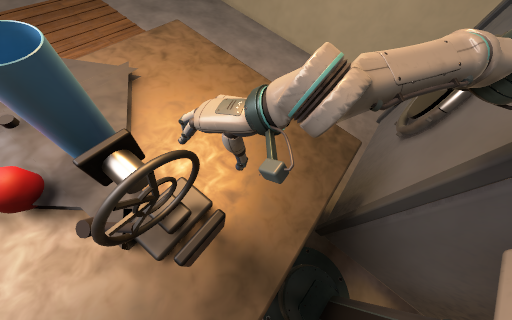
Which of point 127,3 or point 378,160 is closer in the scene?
point 378,160

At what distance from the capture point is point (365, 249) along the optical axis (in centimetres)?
97.4

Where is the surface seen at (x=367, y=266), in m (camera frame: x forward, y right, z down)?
(1.078, 0.609, 0.581)

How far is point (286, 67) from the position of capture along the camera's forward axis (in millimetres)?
2189

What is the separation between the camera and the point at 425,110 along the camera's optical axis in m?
0.87

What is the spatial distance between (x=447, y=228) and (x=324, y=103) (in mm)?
721

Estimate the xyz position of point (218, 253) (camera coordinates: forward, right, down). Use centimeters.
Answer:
(48.8, -9.3, 23.1)

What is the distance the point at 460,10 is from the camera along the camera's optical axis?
1.49 metres

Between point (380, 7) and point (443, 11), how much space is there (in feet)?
1.50

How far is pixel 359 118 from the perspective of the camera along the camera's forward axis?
6.545 feet

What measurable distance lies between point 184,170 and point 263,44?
2253 millimetres

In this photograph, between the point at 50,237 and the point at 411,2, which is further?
the point at 411,2

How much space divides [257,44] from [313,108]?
2.48 m

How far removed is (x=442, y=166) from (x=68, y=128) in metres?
0.96

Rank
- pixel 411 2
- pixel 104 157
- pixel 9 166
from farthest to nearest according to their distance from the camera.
pixel 411 2, pixel 9 166, pixel 104 157

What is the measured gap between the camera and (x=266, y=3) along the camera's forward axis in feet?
7.58

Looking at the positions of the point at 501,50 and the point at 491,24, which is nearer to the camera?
the point at 501,50

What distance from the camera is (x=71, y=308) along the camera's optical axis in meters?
0.40

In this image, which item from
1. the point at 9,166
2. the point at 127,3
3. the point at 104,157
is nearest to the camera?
the point at 104,157

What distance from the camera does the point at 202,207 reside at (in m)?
0.51

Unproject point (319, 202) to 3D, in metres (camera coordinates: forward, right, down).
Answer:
(0.600, 0.193, 0.129)

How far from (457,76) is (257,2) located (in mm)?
2787

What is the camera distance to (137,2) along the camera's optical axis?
2295 mm
